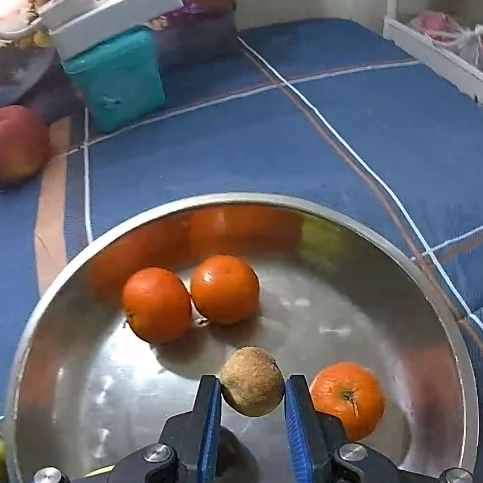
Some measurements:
Width-wise, the small brown fruit near (x=251, y=379) comes in at 24 mm.
The metal bowl is at a depth of 184 mm.
Straight-line distance, the metal bowl near (x=94, y=394) to the small brown fruit near (x=251, y=379): 114 mm.
